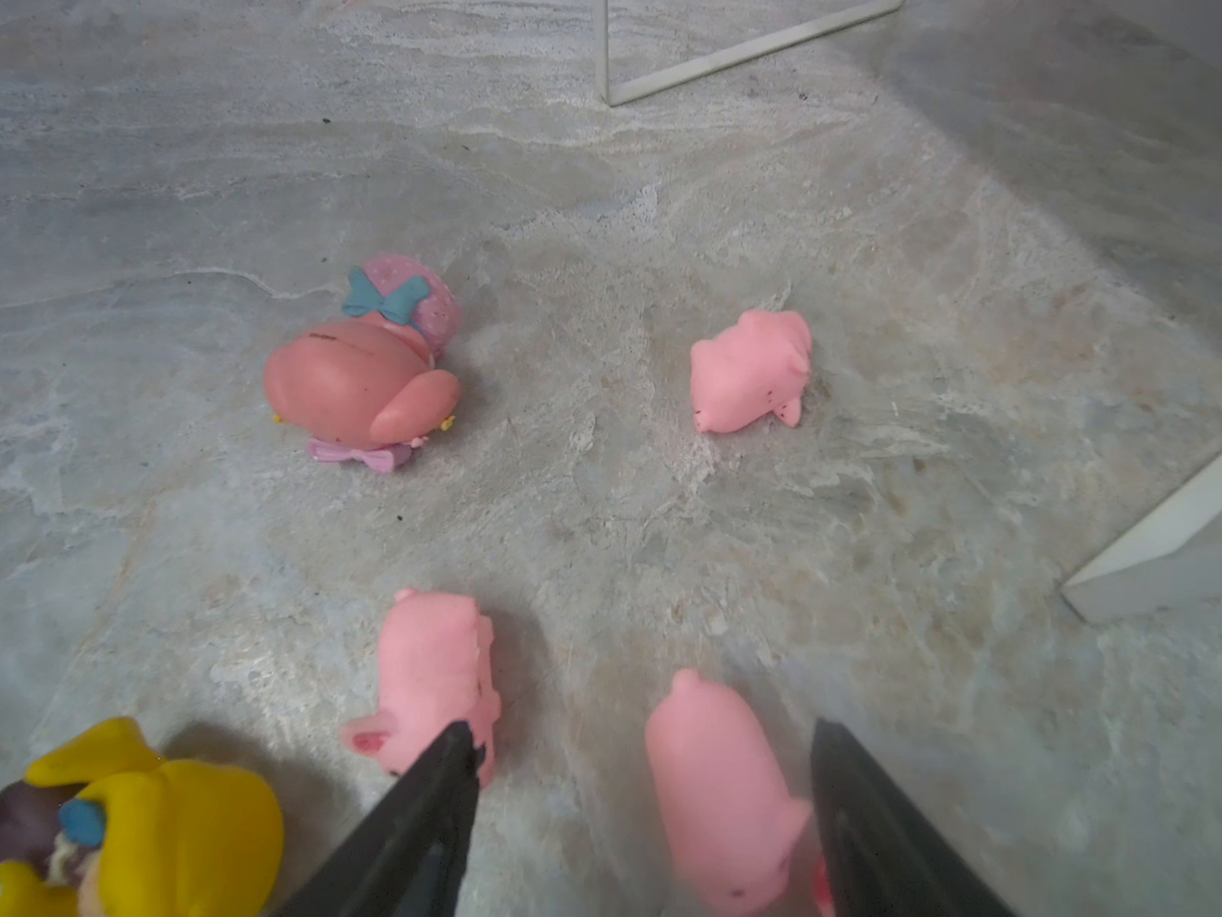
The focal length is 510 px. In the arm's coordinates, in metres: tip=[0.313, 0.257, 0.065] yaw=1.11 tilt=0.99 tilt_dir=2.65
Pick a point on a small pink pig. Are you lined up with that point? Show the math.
Small pink pig: at (736, 819)
Going straight down, the gripper lands at: (646, 758)
Offset right in the picture: about 0.020 m
Offset up in the picture: about -0.011 m
Picture right, in the arm's axes = (cos(yaw), sin(yaw)) = (cos(1.11), sin(1.11)) = (0.445, 0.896)
Picture up, in the arm's axes = (-sin(yaw), cos(yaw)) = (-0.896, 0.445)
Move = offset right * picture right + offset up * picture up = 0.020 * (0.445, 0.896) + (-0.011) * (-0.896, 0.445) = (0.019, 0.013) m
Goal = tip + move = (0.313, 0.257) + (0.019, 0.013) = (0.332, 0.270) m
Distance to move = sqrt(0.019^2 + 0.013^2) = 0.023 m
Lined up (within 0.02 m)? 0.023 >= 0.02, so no
